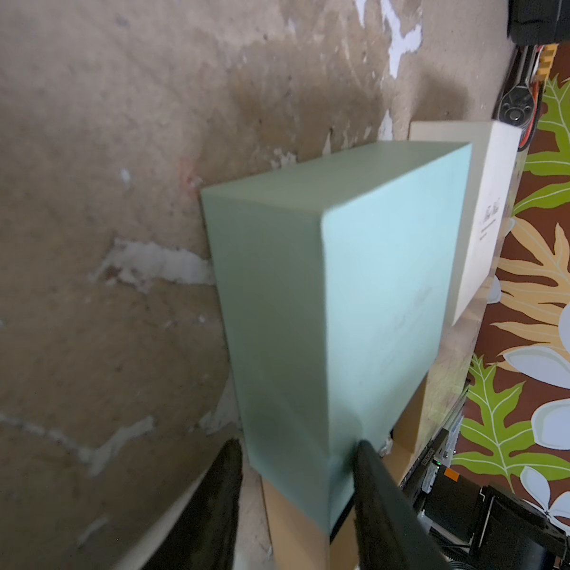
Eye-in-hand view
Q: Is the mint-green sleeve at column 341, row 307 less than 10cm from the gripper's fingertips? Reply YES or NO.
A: YES
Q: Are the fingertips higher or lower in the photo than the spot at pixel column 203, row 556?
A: higher
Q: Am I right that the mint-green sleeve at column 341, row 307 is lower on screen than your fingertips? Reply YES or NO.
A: NO
